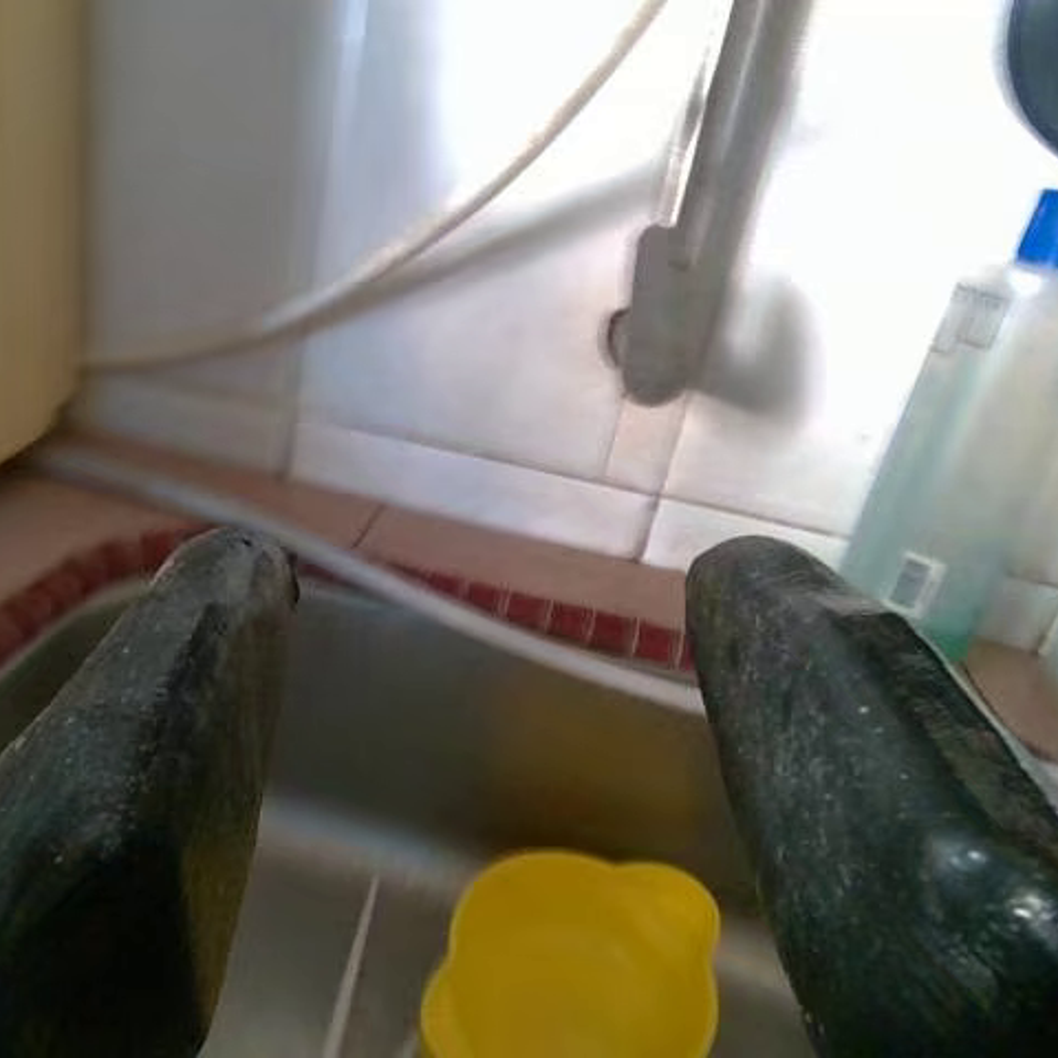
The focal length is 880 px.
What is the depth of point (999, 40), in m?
0.351
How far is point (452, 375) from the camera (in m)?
0.440
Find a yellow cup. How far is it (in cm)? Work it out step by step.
Pixel: (576, 953)
Edges: (448, 955), (713, 955)
Apparent size = 713 - 448 = 265 px
Actual size ≈ 11.0 cm
Depth = focal length × actual size / apparent size = 880 × 11.0 / 265 = 36.5 cm
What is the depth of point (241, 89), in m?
0.412
